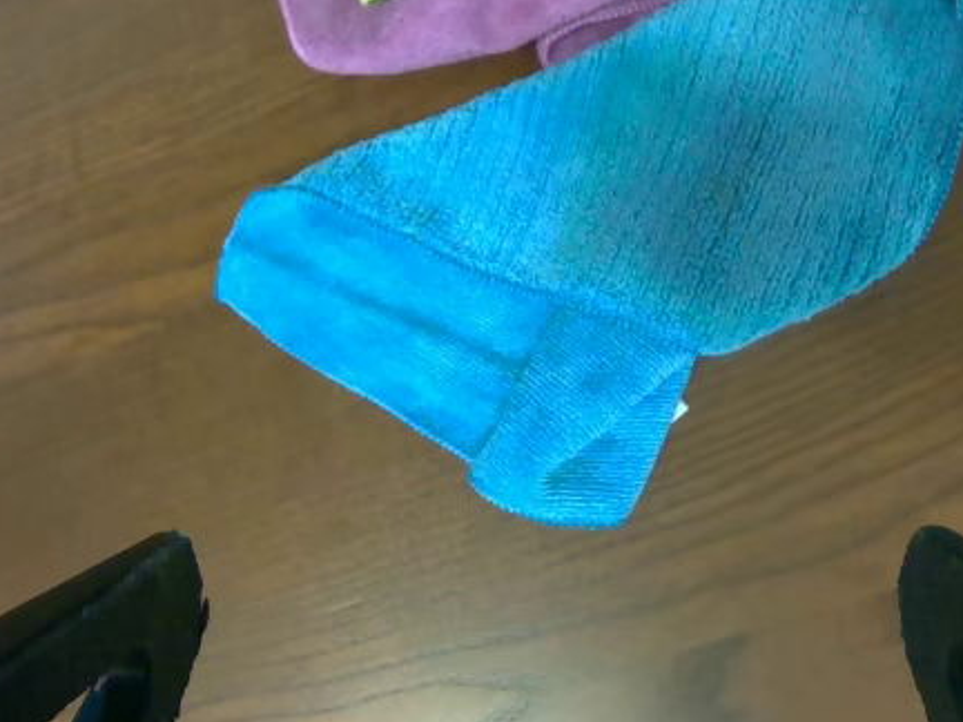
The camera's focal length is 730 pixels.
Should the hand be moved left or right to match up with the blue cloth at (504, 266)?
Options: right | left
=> left
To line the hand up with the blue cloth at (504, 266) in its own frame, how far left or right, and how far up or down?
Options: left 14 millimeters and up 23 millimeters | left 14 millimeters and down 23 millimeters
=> left 14 millimeters and down 23 millimeters
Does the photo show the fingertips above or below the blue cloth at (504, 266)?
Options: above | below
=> below
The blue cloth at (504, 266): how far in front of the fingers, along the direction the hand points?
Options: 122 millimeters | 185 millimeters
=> 185 millimeters
